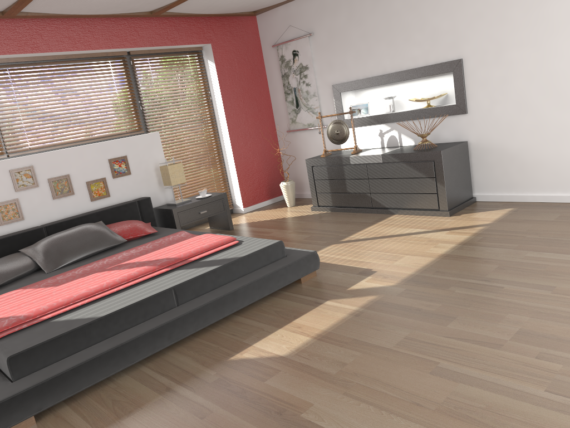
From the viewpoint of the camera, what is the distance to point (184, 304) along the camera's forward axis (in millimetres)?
2969

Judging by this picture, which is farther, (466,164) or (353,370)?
(466,164)

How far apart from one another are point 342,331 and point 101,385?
1294 millimetres

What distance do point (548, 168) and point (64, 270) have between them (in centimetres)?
412

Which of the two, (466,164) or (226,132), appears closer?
(466,164)

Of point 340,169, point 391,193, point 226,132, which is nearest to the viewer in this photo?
point 391,193

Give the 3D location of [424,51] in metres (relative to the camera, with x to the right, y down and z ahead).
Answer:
(1.38, -1.59, 4.85)

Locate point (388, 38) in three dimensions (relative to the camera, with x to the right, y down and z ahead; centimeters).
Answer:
(107, -181, 509)

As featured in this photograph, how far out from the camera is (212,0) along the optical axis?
480 centimetres

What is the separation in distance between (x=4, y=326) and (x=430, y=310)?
231 cm

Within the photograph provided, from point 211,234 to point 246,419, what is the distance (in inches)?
77.9

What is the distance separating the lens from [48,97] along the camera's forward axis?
4.83m

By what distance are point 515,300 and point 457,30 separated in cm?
290

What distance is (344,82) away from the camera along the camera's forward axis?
222 inches

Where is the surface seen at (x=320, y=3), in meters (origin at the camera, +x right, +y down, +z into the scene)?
(0.41, -2.38, 5.58)

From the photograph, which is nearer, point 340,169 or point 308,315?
point 308,315

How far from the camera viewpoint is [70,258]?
392 centimetres

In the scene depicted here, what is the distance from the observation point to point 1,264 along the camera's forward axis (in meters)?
3.74

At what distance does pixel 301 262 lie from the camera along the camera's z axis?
3.45m

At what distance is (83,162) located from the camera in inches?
190

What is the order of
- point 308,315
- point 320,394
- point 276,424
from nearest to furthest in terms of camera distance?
point 276,424 → point 320,394 → point 308,315

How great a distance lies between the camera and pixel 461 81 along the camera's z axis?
4650 mm

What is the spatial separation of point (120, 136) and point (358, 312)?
3.60m
